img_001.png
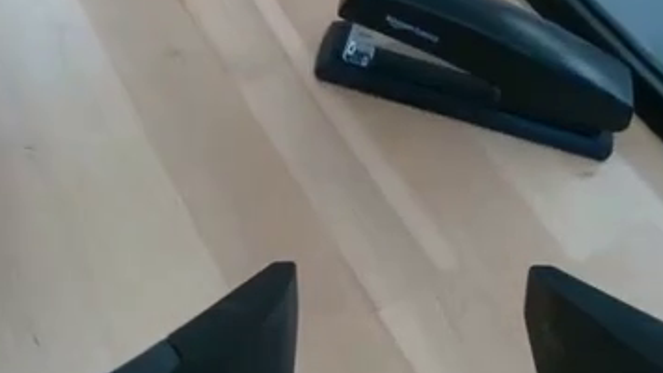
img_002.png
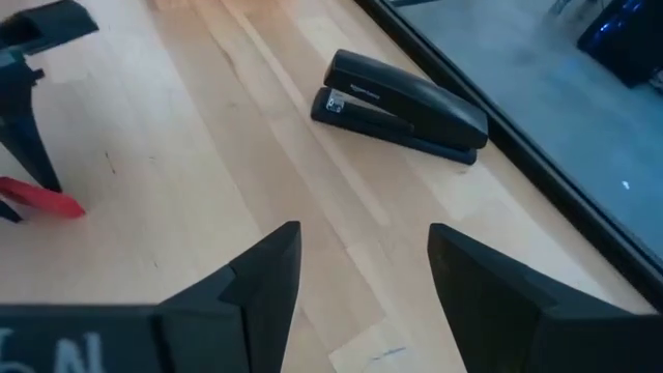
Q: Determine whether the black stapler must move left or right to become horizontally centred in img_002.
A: Left
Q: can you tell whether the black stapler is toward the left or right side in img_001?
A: Right
